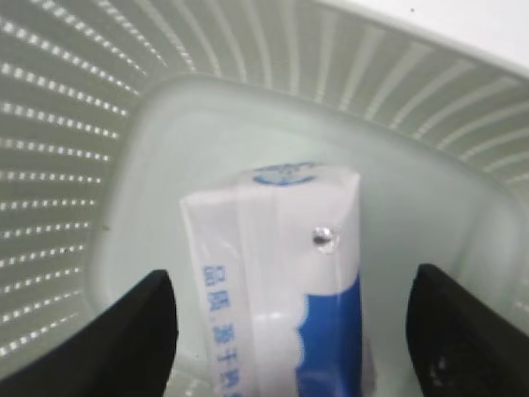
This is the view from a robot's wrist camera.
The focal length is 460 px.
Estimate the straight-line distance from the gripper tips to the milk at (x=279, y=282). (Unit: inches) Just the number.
1.3
